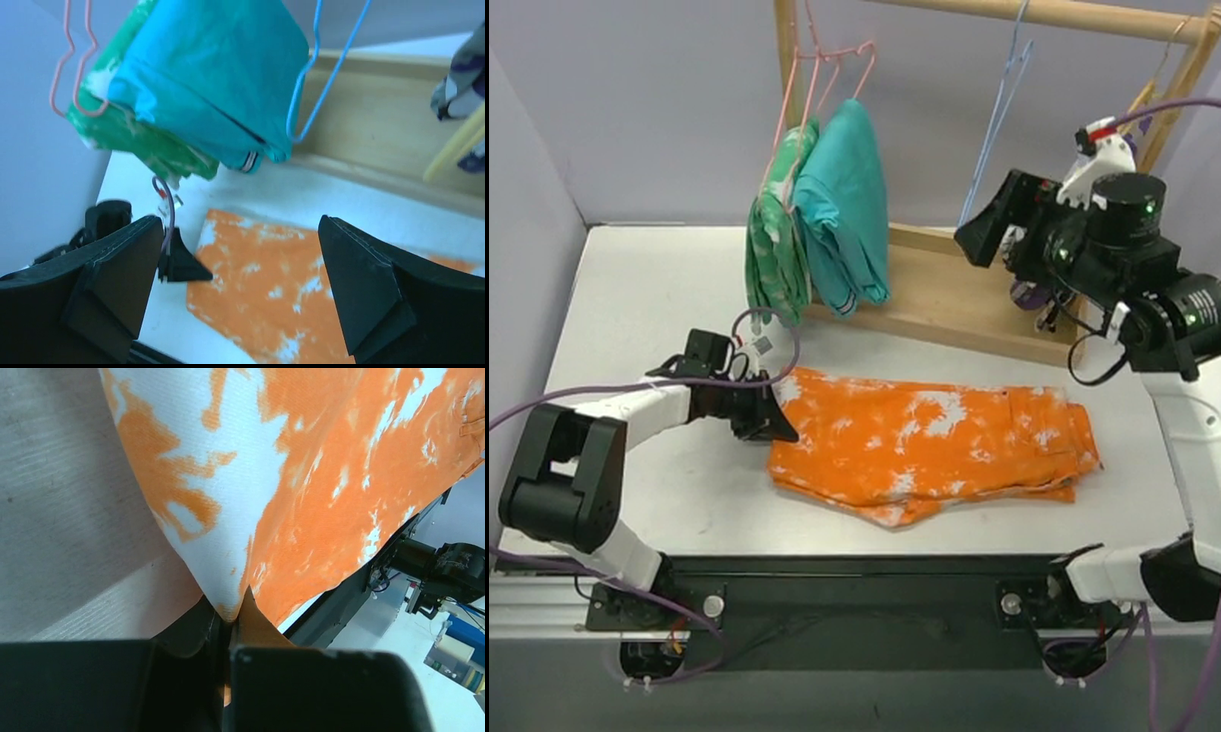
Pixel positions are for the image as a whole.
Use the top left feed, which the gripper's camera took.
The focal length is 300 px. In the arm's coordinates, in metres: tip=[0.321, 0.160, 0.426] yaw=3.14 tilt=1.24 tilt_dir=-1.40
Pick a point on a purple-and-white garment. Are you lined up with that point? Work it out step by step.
Purple-and-white garment: at (462, 84)
Spot straight below the gripper: (348, 264)
Offset right in the picture ≈ 0.137 m
Offset up in the picture ≈ 0.111 m
Picture right, in the arm's axes = (cos(yaw), sin(yaw)) = (cos(3.14), sin(3.14)) = (-1.000, 0.002)
Picture up, in the arm's axes = (-sin(yaw), cos(yaw)) = (-0.002, -1.000)
Move = offset right × picture right + offset up × picture up = 0.137 × (-1.000, 0.002) + 0.111 × (-0.002, -1.000) = (-0.137, -0.111) m
New position = tip + move = (0.321, 0.160) + (-0.137, -0.111) = (0.184, 0.049) m
Length of the move = √((-0.137)² + (-0.111)²) = 0.176 m
Lined up (within 0.02 m)? 0.176 ≥ 0.02, so no
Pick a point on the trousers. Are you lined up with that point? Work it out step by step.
Trousers: at (273, 288)
Spot straight below the gripper: (348, 264)
Offset right in the picture ≈ -0.131 m
Offset up in the picture ≈ -0.038 m
Picture right, in the arm's axes = (cos(yaw), sin(yaw)) = (cos(3.14), sin(3.14)) = (-1.000, 0.002)
Picture up, in the arm's axes = (-sin(yaw), cos(yaw)) = (-0.002, -1.000)
Move = offset right × picture right + offset up × picture up = -0.131 × (-1.000, 0.002) + (-0.038) × (-0.002, -1.000) = (0.131, 0.038) m
New position = tip + move = (0.321, 0.160) + (0.131, 0.038) = (0.452, 0.198) m
Length of the move = √(0.131² + 0.038²) = 0.136 m
Lined up (within 0.02 m)? 0.136 ≥ 0.02, so no
